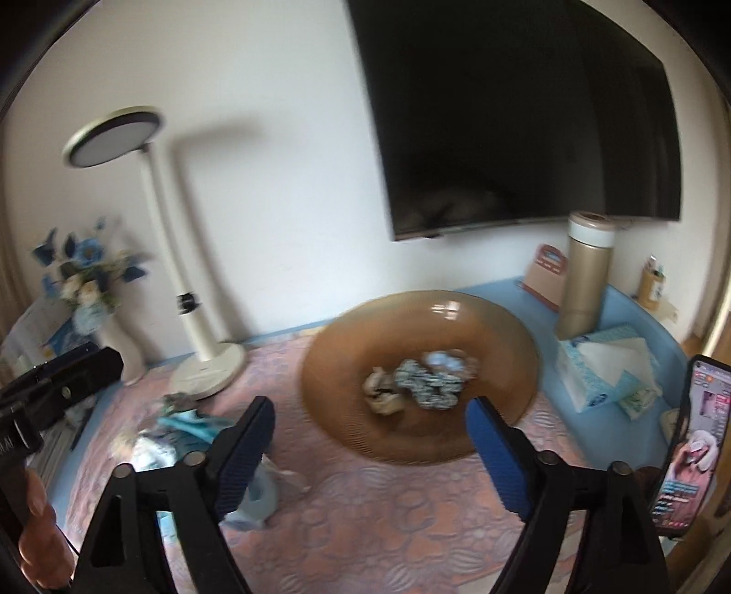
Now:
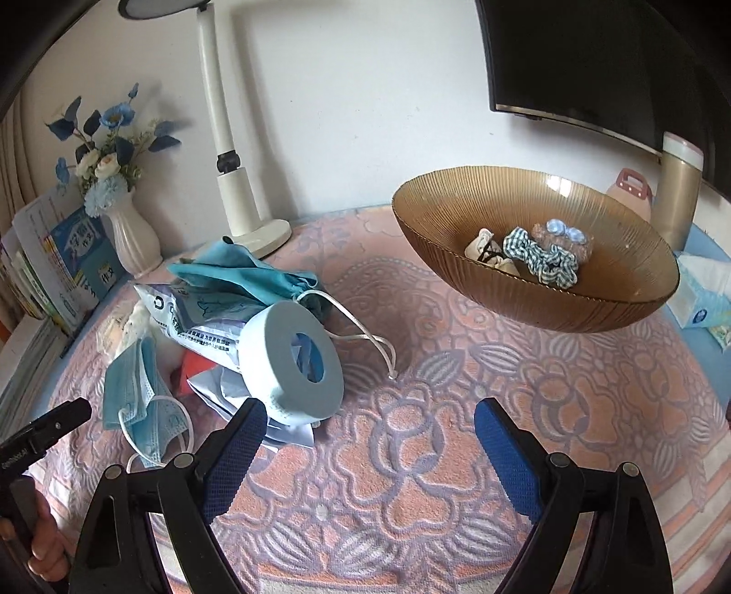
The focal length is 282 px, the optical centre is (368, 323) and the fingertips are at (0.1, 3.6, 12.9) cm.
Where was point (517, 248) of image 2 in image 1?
[405, 380]
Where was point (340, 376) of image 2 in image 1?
[274, 492]
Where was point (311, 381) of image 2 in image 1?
[254, 499]
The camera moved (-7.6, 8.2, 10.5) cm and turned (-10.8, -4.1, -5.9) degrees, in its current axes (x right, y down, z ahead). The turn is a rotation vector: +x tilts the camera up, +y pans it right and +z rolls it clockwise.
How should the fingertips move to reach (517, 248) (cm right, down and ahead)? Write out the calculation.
Match in image 1: (405, 380)
Lens distortion: too large to triangulate
Depth by eye: about 23.5 cm
Right of the camera: about 14.2 cm
Down from the camera: about -7.1 cm
From the fingertips = (right, down, depth) - fingertips = (14.2, -7.1, 23.5) - (0.1, 3.6, 12.9) = (14.1, -10.7, 10.6) cm
If I closed now, would that point be between the fingertips? no
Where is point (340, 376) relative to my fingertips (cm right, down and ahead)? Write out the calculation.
Match in image 1: (274, 492)
Lens distortion: too large to triangulate
Depth by eye: about 16.6 cm
Right of the camera = (x - centre x) * depth / focal length = (340 - 368) * 16.6 / 282 = -1.6 cm
Down from the camera = (y - centre y) * depth / focal length = (376 - 323) * 16.6 / 282 = 3.1 cm
From the fingertips = (right, down, depth) - fingertips = (-1.6, 3.1, 16.6) - (0.1, 3.6, 12.9) = (-1.7, -0.5, 3.7) cm
If I closed now, would that point be between the fingertips? no
